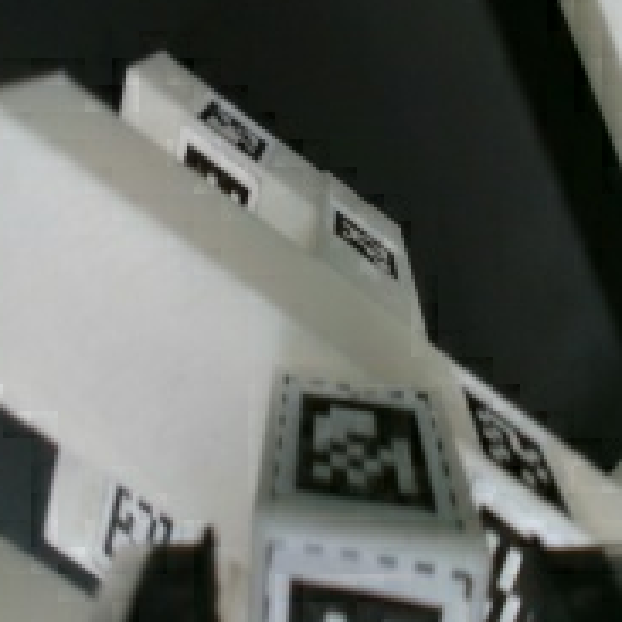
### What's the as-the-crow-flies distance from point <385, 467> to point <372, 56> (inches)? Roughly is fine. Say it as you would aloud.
five inches

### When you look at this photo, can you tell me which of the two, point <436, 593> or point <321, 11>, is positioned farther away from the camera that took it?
point <321, 11>

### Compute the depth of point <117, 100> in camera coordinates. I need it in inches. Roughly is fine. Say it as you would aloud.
eight inches

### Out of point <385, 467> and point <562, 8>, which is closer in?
point <385, 467>

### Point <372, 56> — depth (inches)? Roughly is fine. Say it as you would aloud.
seven inches

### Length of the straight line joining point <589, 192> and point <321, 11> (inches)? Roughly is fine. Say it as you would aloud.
four inches

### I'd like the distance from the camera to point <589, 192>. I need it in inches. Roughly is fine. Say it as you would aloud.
seven inches

